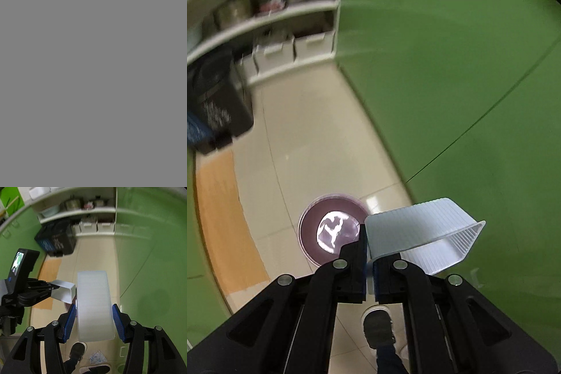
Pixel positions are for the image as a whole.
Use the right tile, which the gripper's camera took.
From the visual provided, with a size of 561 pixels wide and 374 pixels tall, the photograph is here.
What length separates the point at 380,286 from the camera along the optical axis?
67 mm

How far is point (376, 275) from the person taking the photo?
73 mm

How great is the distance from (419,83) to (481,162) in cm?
23.9

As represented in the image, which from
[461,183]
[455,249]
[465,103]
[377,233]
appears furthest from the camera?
[461,183]

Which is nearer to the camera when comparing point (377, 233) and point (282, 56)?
point (377, 233)

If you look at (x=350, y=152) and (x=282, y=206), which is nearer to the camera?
(x=282, y=206)

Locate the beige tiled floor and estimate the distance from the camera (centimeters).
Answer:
[309,129], 72.2 centimeters

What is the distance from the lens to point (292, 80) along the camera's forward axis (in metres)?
0.789

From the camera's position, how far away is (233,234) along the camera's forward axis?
537 mm

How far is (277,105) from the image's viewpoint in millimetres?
730

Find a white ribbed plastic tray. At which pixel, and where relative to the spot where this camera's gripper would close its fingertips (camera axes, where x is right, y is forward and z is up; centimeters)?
(422, 236), offset (3.1, -4.2, 0.8)

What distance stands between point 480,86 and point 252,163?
822 millimetres

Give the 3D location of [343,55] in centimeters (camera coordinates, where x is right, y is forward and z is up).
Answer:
(-14.8, 70.2, 66.1)

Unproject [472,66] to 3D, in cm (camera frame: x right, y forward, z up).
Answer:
(17.8, 22.4, 21.3)

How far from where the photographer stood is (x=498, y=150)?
26.1 centimetres

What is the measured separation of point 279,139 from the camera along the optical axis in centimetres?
68.4

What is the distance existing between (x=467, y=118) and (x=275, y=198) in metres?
0.680

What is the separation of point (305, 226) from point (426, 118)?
0.445 metres

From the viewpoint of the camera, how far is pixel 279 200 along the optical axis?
24.33 inches
